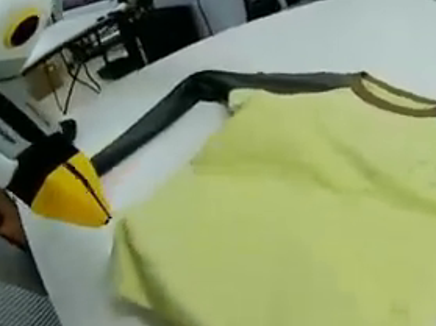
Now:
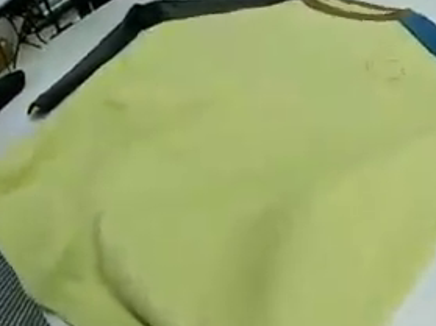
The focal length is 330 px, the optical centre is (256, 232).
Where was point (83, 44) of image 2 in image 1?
[140, 102]
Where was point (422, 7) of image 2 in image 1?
out of view
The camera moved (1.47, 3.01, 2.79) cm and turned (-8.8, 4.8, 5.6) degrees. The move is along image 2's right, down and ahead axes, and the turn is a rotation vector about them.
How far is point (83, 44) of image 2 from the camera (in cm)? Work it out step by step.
Match in image 1: (140, 102)
Lens distortion: too large to triangulate
Estimated depth ≈ 36.9 cm
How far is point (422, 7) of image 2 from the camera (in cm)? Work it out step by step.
Match in image 1: out of view, so can't triangulate
Estimated depth ≈ 30.4 cm
